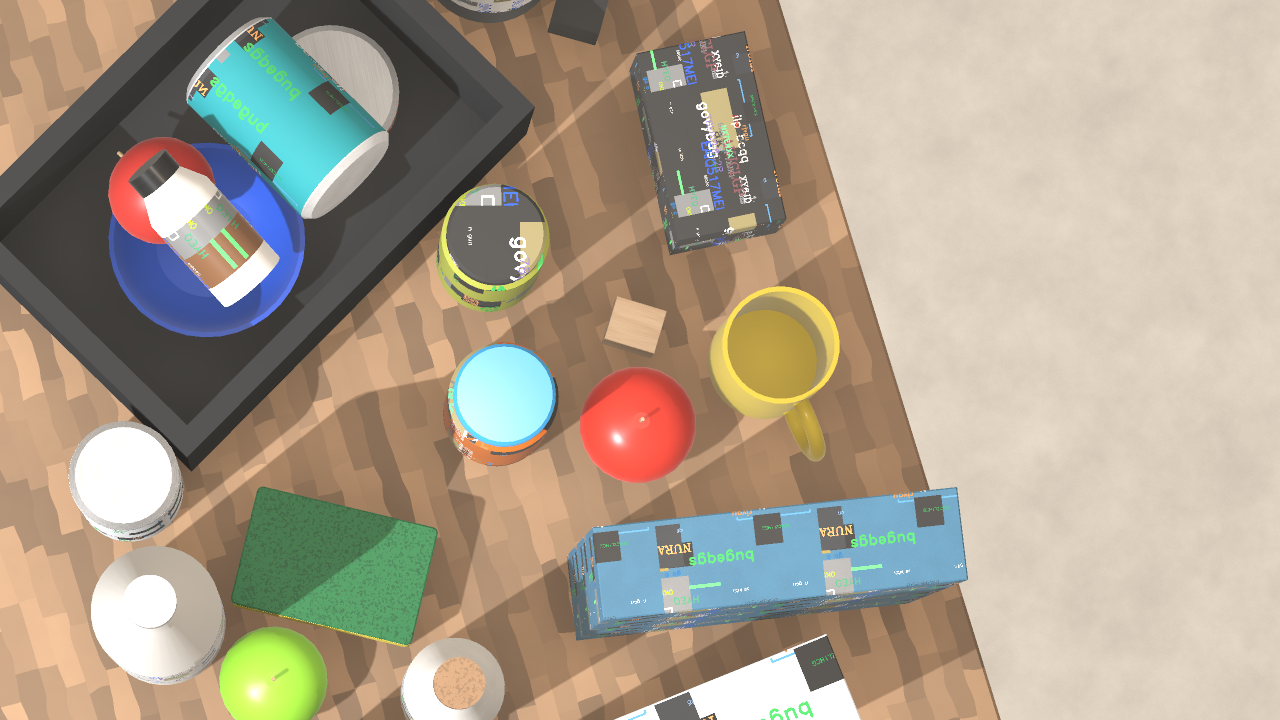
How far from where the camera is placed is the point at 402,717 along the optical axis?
3155 millimetres

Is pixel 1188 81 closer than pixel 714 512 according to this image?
No

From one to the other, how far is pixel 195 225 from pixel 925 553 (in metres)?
0.494

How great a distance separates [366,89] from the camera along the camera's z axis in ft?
10.343

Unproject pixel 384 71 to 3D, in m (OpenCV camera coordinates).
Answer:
(-0.160, -0.180, 3.154)

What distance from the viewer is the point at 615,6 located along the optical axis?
3206 mm

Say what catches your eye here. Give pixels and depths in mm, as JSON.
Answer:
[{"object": "mug", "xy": [777, 360], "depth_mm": 3188}, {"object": "jar", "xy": [500, 404], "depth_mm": 3037}]

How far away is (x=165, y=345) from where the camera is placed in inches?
124.57

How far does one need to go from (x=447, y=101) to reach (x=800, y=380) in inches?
11.18

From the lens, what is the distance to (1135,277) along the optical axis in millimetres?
4143

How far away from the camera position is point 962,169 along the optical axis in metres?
4.142

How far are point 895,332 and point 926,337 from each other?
2.6 centimetres

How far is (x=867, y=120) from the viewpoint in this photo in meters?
4.141

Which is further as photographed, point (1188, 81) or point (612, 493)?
point (1188, 81)

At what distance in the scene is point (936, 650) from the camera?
3.181m

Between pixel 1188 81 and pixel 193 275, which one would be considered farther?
pixel 1188 81

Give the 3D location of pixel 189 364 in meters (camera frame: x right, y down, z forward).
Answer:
(-0.282, 0.003, 3.164)

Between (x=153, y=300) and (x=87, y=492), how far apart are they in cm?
16.5
